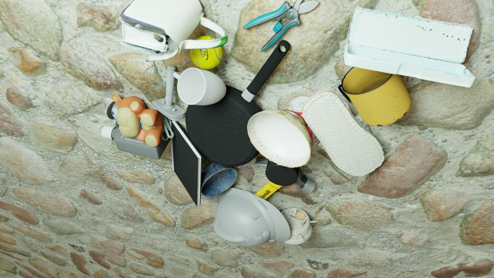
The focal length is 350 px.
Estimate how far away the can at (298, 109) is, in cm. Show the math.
Edge pixels: (300, 96), (311, 144)
Physical size ≈ 10.9 cm
Size in the image = √((311 - 300)² + (144 - 96)²) = 49 px
Distance = focal length × physical size / size in the image = 350 × 10.9 / 49 = 77.9 cm
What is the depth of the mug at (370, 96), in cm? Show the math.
Edge pixels: (339, 90), (408, 91)
Physical size ≈ 13.0 cm
Size in the image = √((408 - 339)² + (91 - 90)²) = 69 px
Distance = focal length × physical size / size in the image = 350 × 13.0 / 69 = 65.9 cm
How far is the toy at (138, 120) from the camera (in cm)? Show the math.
Edge pixels: (108, 108), (162, 129)
Physical size ≈ 14.4 cm
Size in the image = √((162 - 108)² + (129 - 108)²) = 58 px
Distance = focal length × physical size / size in the image = 350 × 14.4 / 58 = 86.9 cm
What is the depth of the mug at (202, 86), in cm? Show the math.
Edge pixels: (176, 86), (226, 86)
Physical size ≈ 10.2 cm
Size in the image = 226 - 176 = 50 px
Distance = focal length × physical size / size in the image = 350 × 10.2 / 50 = 71.4 cm
